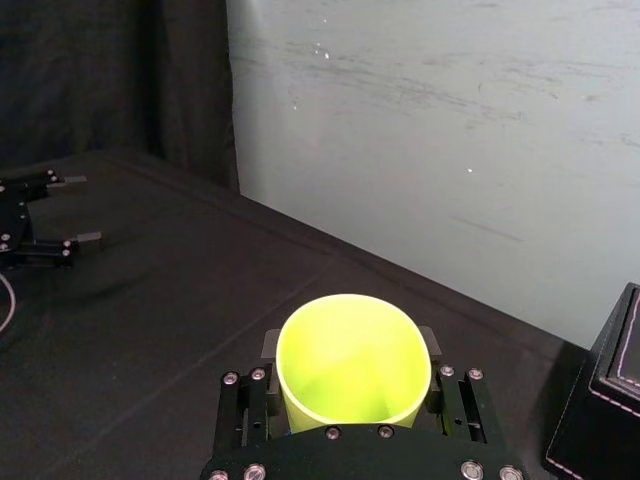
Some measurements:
farther from lens, the cup seen at (350, 361) or the spot at (413, 95)	the spot at (413, 95)
sensor-to-spot at (188, 166) distance	89.7 centimeters
camera-to-spot at (54, 208) distance	56.7 centimeters
the spot at (272, 91) depth estimate	86.7 centimeters
distance from the cup seen at (350, 361) to the spot at (188, 166)	81.6 centimeters
real distance the spot at (54, 208) to the spot at (413, 95)	58.2 centimeters
